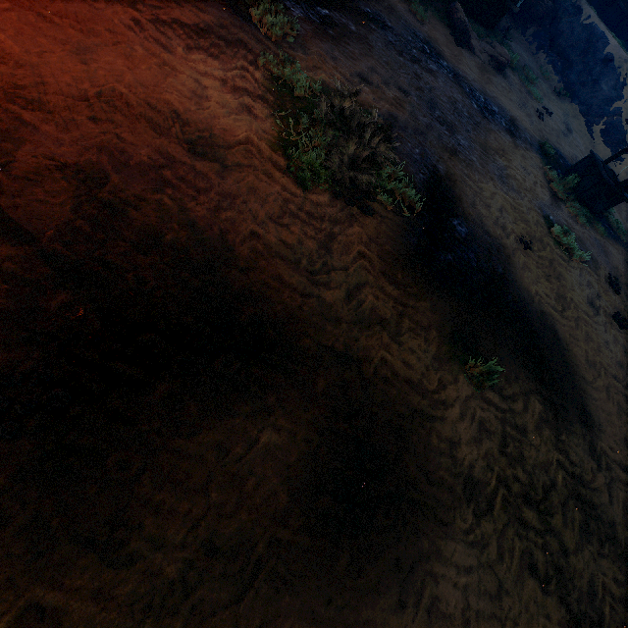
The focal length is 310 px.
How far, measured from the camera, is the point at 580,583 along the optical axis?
3.70 metres

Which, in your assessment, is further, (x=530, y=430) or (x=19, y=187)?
(x=530, y=430)

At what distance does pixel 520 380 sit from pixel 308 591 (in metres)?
4.03

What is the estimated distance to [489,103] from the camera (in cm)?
955

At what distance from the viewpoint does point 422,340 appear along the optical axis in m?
3.96

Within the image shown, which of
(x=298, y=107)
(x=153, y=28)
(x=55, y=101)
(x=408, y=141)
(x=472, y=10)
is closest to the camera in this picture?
(x=55, y=101)

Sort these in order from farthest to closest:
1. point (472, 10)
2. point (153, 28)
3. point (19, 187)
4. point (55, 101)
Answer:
point (472, 10), point (153, 28), point (55, 101), point (19, 187)

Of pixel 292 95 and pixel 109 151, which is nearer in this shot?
pixel 109 151

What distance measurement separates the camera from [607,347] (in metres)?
6.71

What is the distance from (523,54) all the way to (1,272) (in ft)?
72.2

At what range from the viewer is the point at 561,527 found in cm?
391

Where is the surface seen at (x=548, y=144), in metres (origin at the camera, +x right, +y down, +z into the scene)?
(7.76, -5.61, 10.41)

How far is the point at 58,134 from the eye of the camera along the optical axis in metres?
2.76

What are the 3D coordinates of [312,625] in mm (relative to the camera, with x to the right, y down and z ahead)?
(-11, 2261, 2279)

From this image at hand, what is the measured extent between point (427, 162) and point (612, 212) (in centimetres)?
1090

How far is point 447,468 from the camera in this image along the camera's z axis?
338 cm

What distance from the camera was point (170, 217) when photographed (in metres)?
2.99

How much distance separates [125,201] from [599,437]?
7429mm

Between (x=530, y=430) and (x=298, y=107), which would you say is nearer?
(x=530, y=430)

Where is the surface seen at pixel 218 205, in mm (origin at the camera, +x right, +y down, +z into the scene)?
(-1005, -1138, 3297)

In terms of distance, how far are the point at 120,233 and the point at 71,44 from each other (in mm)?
2227

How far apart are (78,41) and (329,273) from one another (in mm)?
3515

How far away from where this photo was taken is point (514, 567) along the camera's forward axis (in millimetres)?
3295
